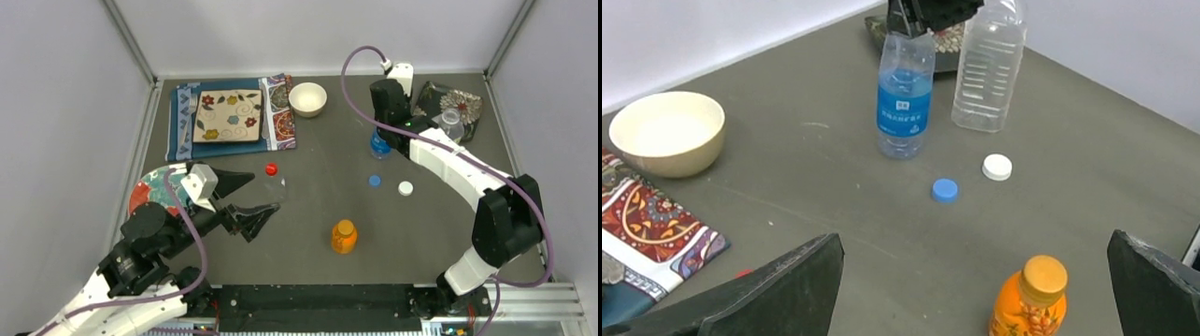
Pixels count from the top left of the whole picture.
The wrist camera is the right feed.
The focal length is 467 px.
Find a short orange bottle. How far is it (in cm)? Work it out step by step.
Pixel: (1029, 313)
Endpoints: (1000, 293), (1061, 323)
Span in pixels = √((1061 - 1000)² + (323 - 293)²) = 68 px
Actual span ≈ 6.0 cm
Depth = focal length · actual span / span in pixels = 467 · 6.0 / 68 = 41.2 cm
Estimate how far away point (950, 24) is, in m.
0.453
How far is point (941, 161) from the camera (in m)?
0.644
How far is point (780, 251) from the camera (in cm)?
51.0
